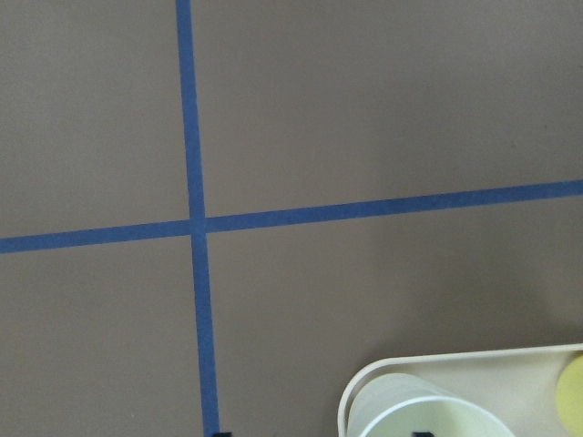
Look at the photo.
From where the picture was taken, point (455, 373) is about 0.254 metres away.
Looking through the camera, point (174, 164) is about 0.278 metres away.
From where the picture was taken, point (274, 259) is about 0.268 metres away.
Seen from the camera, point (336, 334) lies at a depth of 0.262 metres.
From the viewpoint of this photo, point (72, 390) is 0.264 metres away.
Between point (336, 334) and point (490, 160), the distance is 0.148 metres.
